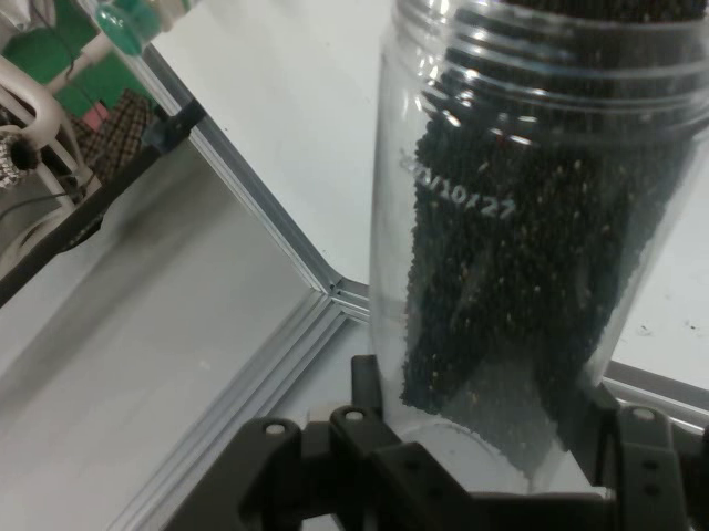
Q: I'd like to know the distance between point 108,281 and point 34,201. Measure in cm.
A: 26.2 cm.
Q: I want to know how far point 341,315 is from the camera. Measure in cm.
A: 111.9 cm.
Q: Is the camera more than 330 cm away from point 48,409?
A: No.
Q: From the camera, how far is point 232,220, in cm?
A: 164.6 cm.
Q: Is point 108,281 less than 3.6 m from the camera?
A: Yes.
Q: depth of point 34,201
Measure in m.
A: 1.636 m.
